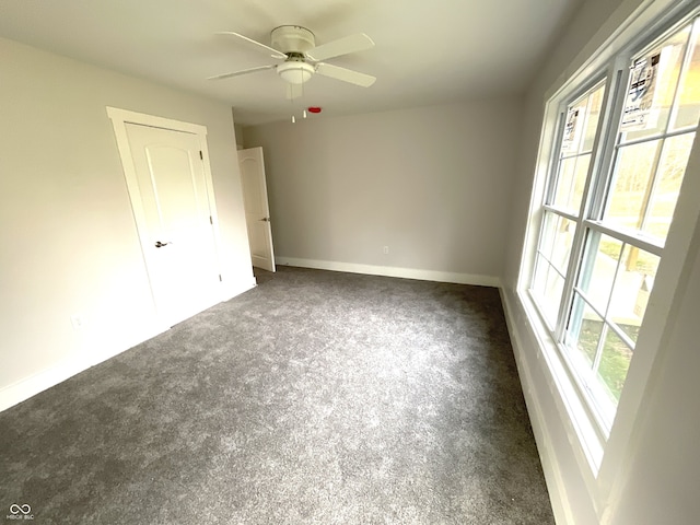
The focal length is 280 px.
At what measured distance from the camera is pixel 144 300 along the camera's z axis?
2.74m

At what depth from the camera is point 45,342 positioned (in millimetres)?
2104

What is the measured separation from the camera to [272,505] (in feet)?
4.21

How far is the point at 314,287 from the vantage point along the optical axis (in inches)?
158

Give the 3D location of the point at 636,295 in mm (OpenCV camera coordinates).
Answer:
(1101, 128, 1060)

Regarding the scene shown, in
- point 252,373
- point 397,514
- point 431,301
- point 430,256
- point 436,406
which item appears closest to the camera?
point 397,514

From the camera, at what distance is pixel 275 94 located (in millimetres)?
2998

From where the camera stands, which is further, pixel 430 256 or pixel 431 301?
pixel 430 256

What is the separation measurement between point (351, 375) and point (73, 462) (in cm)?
167

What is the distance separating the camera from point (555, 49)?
6.46 feet

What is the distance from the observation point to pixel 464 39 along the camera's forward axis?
191 cm

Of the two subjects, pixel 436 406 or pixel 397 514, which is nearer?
pixel 397 514

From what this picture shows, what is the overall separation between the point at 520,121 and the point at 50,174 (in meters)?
4.46

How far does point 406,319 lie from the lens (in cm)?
299

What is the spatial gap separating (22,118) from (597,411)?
12.1 ft

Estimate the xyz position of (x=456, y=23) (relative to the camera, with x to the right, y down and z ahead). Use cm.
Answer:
(66, -149, 172)

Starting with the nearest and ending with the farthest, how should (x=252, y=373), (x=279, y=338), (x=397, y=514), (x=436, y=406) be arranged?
(x=397, y=514), (x=436, y=406), (x=252, y=373), (x=279, y=338)

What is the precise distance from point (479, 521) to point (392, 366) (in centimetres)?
110

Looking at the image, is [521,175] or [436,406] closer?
[436,406]

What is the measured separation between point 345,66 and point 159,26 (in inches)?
51.5

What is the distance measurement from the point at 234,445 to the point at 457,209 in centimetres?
354

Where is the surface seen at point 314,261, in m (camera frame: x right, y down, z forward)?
(-0.64, -0.01, 4.93)

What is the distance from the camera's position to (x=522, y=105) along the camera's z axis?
3141mm
